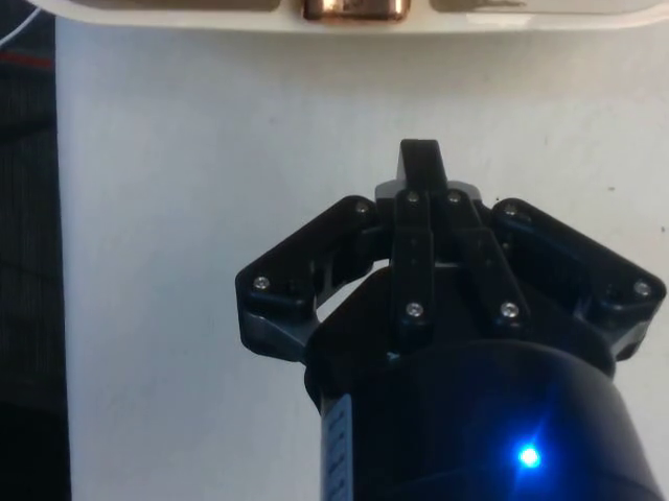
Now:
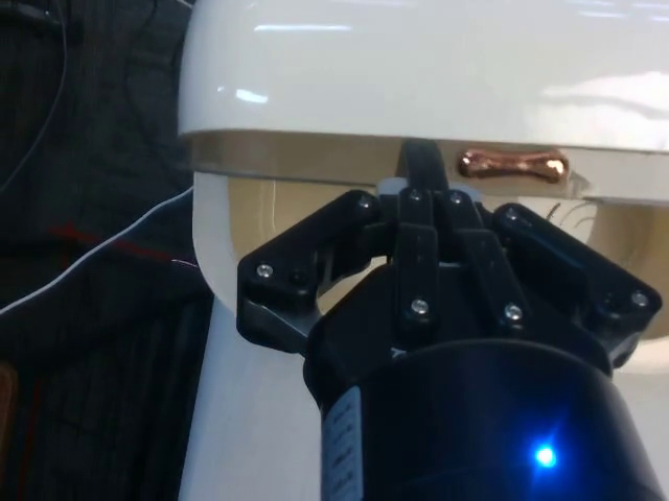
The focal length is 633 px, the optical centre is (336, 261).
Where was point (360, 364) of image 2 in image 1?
moved
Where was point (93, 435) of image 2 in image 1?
[36, 276]
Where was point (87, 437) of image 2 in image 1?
[30, 279]
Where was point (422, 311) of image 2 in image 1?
moved
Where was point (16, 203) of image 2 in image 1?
out of view
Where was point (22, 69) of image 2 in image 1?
out of view
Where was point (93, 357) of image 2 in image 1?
[18, 193]
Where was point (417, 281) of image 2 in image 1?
moved
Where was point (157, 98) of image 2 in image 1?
out of view
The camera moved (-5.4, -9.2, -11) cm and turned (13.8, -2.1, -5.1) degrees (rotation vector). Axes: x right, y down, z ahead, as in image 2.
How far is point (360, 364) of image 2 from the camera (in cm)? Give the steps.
Same point in image 1: it moved, so can't triangulate
Depth ≈ 13.9 cm
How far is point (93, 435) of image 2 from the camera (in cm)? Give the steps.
Same point in image 1: (36, 276)
Lens distortion: small
Corrected for the turn = (36, 276) rotated by (-13.8, 2.1, 5.1) degrees = (48, 404)
Parallax in x = 48 - 93 = -45 px
Pixels from centre = 48 - 336 = -288 px
Depth = (focal length · move right - pixels from centre · move ahead) / parallax = (633 · (-5.4) - (-288) · (-11)) / (-45) = (-3418.2 - 3168) / (-45) = -6586.2 / (-45) = 146.4 cm
